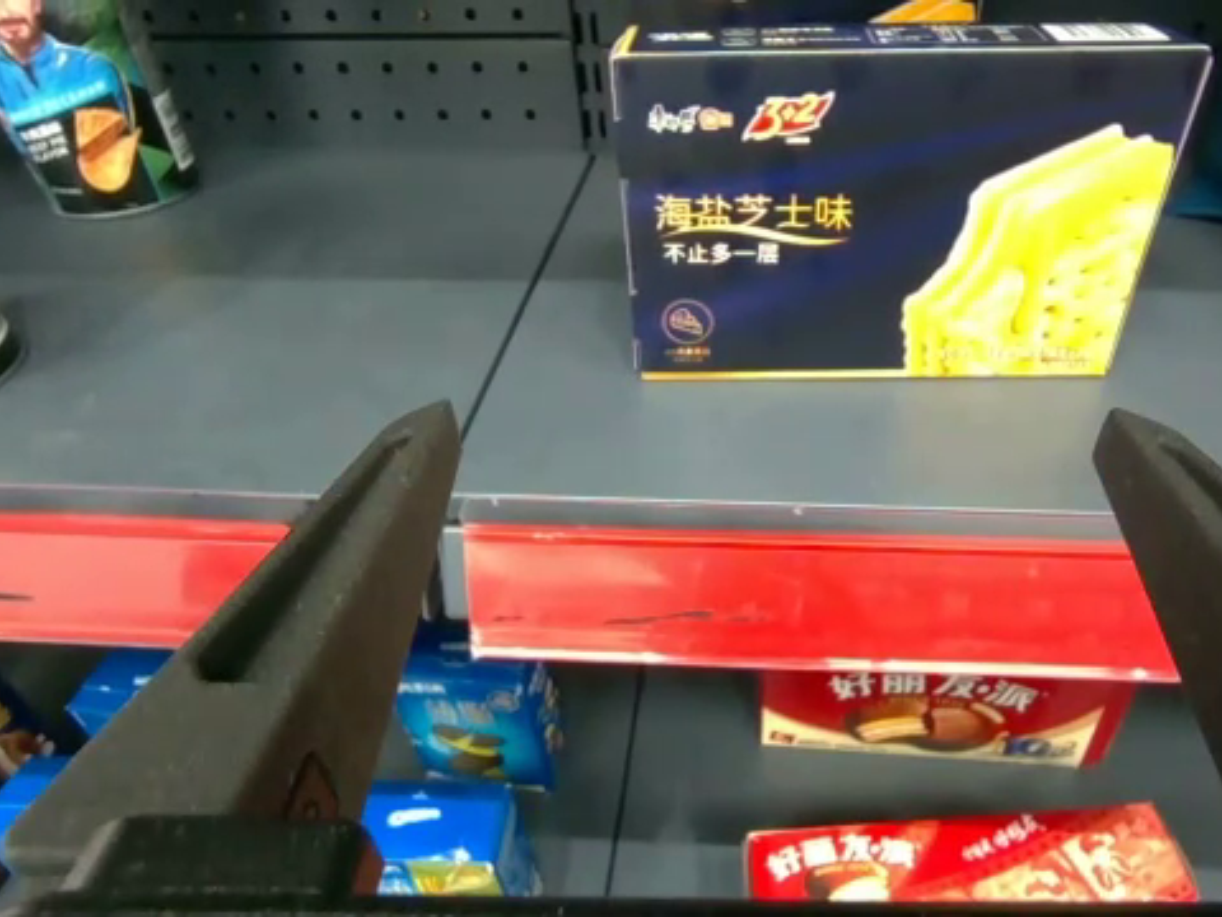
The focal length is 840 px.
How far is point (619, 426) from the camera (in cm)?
27.2
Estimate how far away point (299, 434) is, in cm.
27.0
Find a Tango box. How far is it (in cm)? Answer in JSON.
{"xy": [1024, 722], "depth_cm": 60.2}
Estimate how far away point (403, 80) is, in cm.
46.2
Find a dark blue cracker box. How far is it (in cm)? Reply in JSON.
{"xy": [894, 179], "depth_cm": 26.1}
